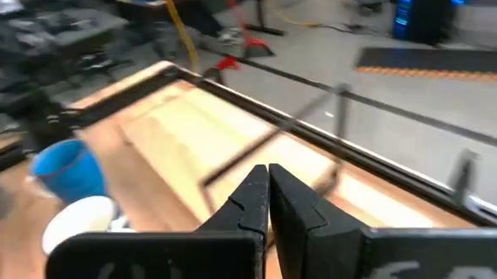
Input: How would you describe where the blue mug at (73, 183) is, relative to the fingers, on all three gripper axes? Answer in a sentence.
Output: That's 27 cm left, 17 cm down and 27 cm forward.
